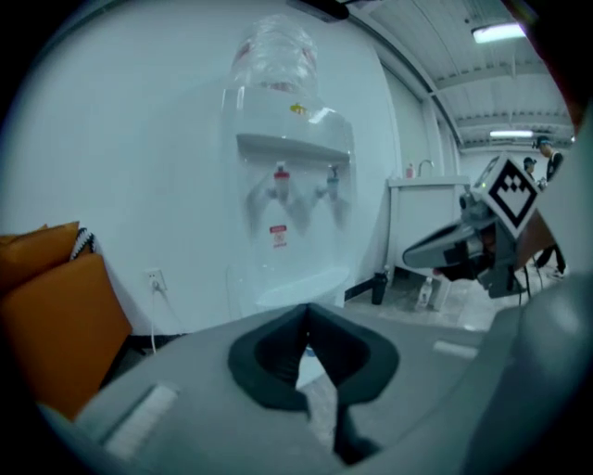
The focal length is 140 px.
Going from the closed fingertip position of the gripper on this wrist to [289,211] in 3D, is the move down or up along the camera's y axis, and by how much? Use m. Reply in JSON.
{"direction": "up", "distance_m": 0.100}

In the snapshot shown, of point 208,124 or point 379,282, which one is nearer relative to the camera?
point 208,124

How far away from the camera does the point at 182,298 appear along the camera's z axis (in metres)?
0.470

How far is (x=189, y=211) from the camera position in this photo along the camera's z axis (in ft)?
1.482

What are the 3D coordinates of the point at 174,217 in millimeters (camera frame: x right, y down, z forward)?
(-493, -68, 429)

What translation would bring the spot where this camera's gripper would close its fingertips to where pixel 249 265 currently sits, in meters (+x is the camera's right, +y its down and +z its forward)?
(-0.105, 0.004, 0.137)

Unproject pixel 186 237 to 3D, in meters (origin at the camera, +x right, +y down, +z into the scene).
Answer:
(-0.455, 0.008, 0.461)

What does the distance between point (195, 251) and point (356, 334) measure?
62.4cm

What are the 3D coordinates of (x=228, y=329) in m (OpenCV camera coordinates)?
(-0.041, 0.053, 0.064)

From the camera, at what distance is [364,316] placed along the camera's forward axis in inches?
3.05

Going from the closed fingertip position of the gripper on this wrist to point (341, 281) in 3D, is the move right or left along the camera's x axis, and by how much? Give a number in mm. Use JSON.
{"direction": "right", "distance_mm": 90}

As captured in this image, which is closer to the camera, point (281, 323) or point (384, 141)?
point (281, 323)

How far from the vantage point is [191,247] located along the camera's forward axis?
473 millimetres

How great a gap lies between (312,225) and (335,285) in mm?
152

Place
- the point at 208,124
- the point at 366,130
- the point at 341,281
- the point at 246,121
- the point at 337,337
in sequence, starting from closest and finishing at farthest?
the point at 337,337 → the point at 246,121 → the point at 341,281 → the point at 208,124 → the point at 366,130

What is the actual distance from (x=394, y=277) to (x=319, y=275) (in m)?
1.146

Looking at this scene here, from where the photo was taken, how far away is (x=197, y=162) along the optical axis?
0.433 meters

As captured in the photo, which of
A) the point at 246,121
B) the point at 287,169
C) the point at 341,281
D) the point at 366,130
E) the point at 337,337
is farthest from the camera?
the point at 366,130

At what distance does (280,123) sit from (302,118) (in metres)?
0.056

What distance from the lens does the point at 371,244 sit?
913 mm

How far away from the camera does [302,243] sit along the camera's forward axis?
12.00 inches

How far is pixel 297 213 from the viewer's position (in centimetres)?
28.6

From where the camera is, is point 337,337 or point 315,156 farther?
point 315,156

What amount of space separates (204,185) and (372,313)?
3.601 ft

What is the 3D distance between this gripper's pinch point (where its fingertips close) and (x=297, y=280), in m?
0.211

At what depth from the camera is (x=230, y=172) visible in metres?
0.198

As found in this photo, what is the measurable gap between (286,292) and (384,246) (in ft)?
3.175
